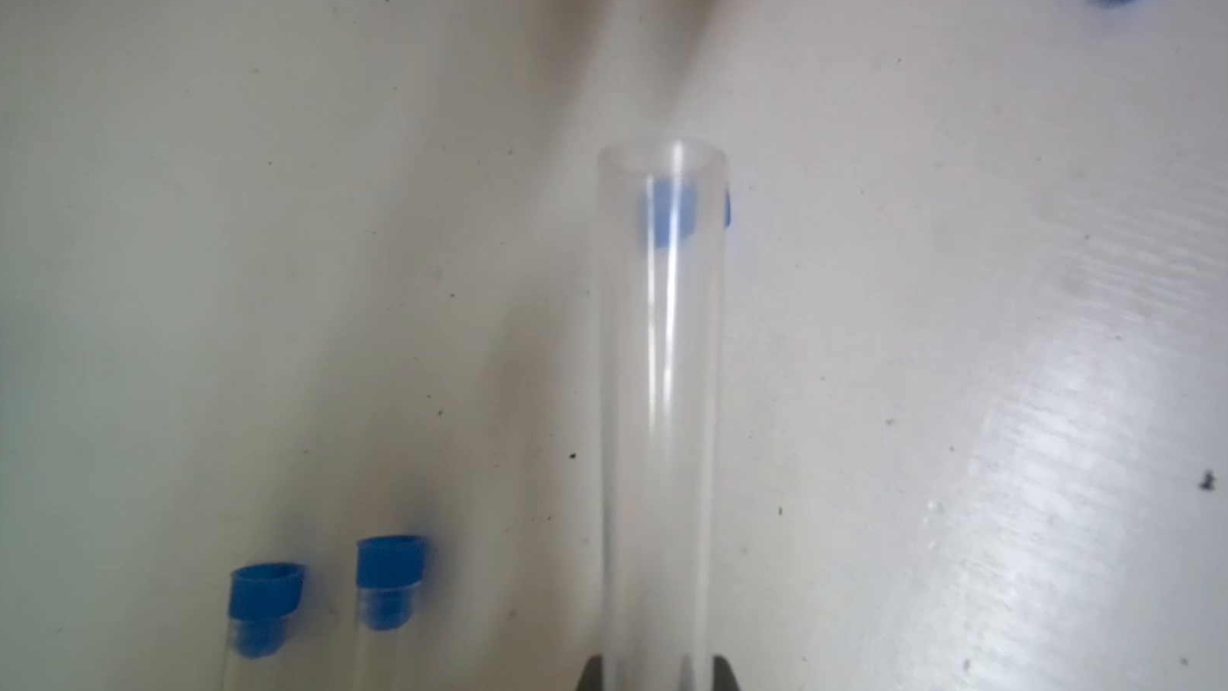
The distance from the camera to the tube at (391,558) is 13 cm.
